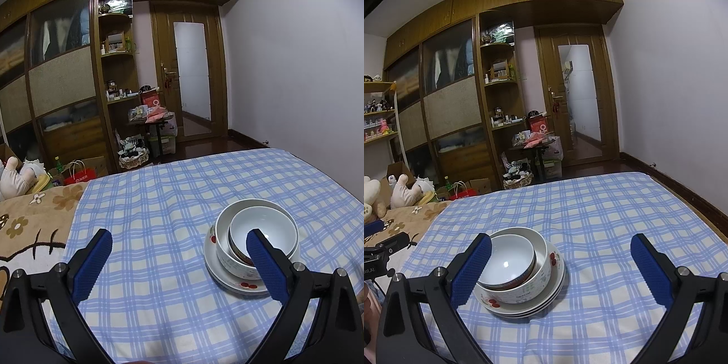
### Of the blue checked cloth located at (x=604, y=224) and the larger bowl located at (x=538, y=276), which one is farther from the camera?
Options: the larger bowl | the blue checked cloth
the blue checked cloth

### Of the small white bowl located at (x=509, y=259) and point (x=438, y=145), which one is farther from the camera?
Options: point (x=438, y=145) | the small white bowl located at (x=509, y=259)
point (x=438, y=145)

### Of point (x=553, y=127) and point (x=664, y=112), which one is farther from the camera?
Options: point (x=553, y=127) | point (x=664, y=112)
point (x=553, y=127)

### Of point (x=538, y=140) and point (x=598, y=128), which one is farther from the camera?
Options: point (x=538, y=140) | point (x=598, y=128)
point (x=598, y=128)

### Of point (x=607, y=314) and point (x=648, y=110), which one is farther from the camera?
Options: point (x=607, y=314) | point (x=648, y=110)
point (x=648, y=110)

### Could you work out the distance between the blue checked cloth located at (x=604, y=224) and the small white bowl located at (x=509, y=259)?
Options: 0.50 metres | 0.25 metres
0.25 metres

